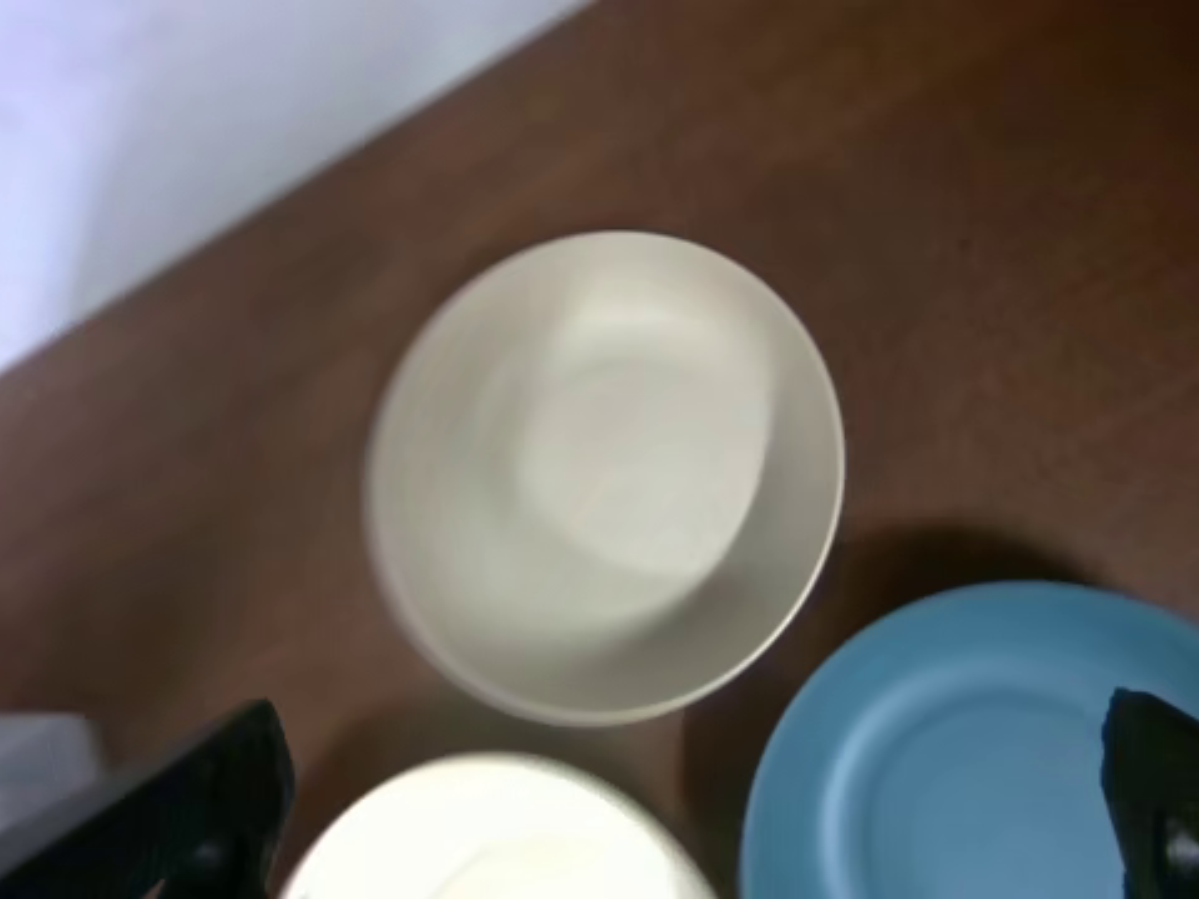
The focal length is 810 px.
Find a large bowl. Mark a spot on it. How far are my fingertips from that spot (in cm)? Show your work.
Where the fingertips would meet: pixel (675, 745), depth ≈ 9.5 cm
Large bowl: pixel (610, 450), depth ≈ 38.7 cm
Forward = object depth - fingertip depth = 38.7 - 9.5 = 29.2 cm
Right of the fingertips ≈ -3.1 cm
Down from the fingertips ≈ -3.3 cm
Distance = √(forward² + right² + down²) = √(29.2² + (-3.1)² + (-3.3)²) = 29.5 cm
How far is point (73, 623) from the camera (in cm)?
43.8
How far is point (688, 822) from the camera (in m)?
0.345
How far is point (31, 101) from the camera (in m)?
0.358
